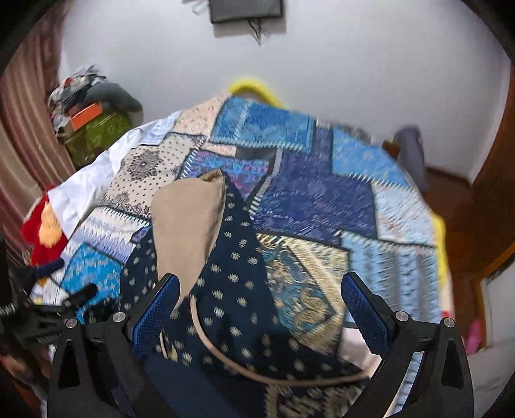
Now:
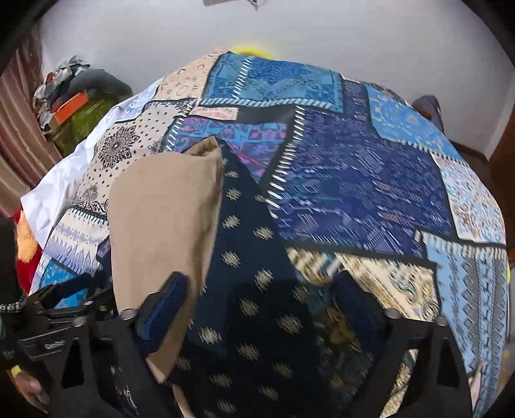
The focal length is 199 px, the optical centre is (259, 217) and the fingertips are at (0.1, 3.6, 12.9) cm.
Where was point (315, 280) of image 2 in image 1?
[268, 246]
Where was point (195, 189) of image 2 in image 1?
[210, 201]
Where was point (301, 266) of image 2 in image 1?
[262, 240]
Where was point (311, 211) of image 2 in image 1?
[271, 216]
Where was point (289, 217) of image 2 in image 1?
[259, 219]
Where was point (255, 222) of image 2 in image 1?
[241, 220]
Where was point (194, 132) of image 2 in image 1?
[205, 163]
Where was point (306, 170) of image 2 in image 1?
[273, 194]
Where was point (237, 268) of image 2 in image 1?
[230, 238]
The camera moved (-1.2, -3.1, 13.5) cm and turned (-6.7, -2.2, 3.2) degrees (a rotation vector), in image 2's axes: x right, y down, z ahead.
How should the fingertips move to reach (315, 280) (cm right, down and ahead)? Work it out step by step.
In image 1: (268, 246)
Lens distortion: small
Without the rotation = (268, 246) rotated by (6.7, 2.2, -3.2) degrees = (276, 222)
Parallax in y = 222 - 280 = -58 px
Pixels from centre = 222 - 217 = 5 px
Depth = (focal length * move down - pixels from centre * move ahead) / parallax = (199 * (-3.1) - 5 * 13.5) / (-58) = (-616.9 - 67.5) / (-58) = -684.4 / (-58) = 11.8 cm
Right of the camera ≈ 3.6 cm
Down from the camera ≈ 4.0 cm
From the fingertips = (right, down, depth) - fingertips = (3.6, 4.0, 11.8) - (0.1, 3.6, 12.9) = (3.5, 0.4, -1.1) cm
Between the fingers? maybe
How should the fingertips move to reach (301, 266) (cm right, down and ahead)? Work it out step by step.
In image 1: (262, 240)
Lens distortion: small
Without the rotation = (262, 240) rotated by (6.7, 2.2, -3.2) degrees = (270, 216)
Parallax in y = 216 - 266 = -50 px
Pixels from centre = 216 - 217 = -1 px
Depth = (focal length * move down - pixels from centre * move ahead) / parallax = (199 * (-3.1) - (-1) * 13.5) / (-50) = (-616.9 - (-13.5)) / (-50) = -603.4 / (-50) = 12.1 cm
Right of the camera = (x - centre x) * depth / focal length = (301 - 259) * 12.1 / 199 = 2.6 cm
Down from the camera = (y - centre y) * depth / focal length = (266 - 217) * 12.1 / 199 = 3.0 cm
From the fingertips = (right, down, depth) - fingertips = (2.6, 3.0, 12.1) - (0.1, 3.6, 12.9) = (2.5, -0.6, -0.8) cm
Between the fingers? maybe
